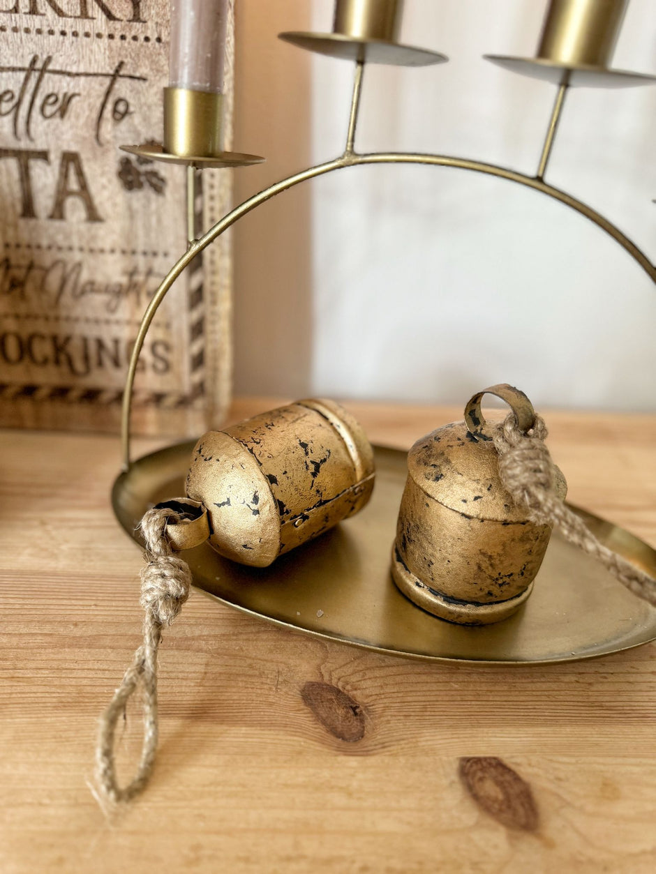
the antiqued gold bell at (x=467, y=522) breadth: 6.5 centimeters
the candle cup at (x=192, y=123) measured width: 2.6 centimeters
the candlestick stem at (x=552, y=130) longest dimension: 4.4 centimeters
